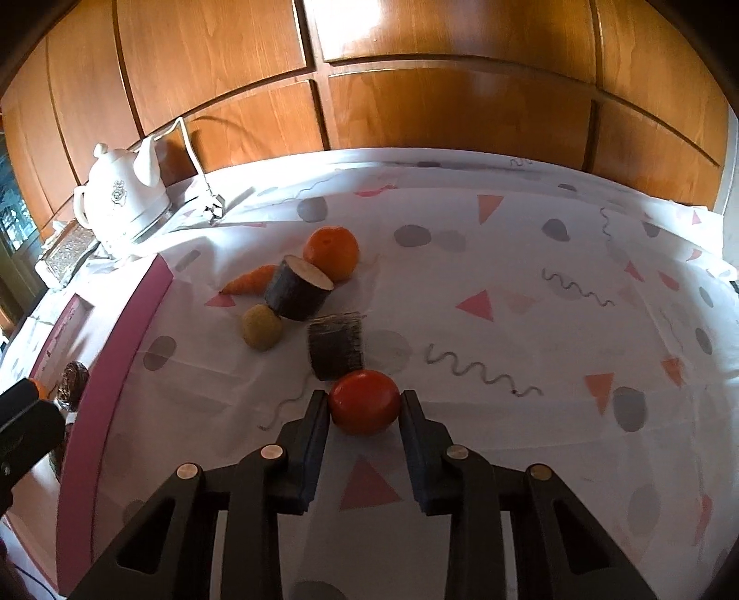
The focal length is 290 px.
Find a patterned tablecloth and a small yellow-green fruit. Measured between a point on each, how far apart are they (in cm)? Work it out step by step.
Patterned tablecloth: pixel (531, 323), depth ~ 15.4 cm
Small yellow-green fruit: pixel (262, 327), depth ~ 15.6 cm
Difference in the image plane ~ 16.2 cm
Depth difference = 15.6 - 15.4 = 0.2 cm
Straight-line distance = sqrt(difference in the image plane**2 + depth difference**2) = sqrt(16.2**2 + 0.2**2) = 16.2 cm
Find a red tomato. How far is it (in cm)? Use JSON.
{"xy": [365, 403], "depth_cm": 10.9}
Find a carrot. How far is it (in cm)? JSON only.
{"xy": [250, 280], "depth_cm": 19.1}
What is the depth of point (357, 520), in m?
0.10
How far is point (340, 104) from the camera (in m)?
0.30
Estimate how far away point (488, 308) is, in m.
0.17
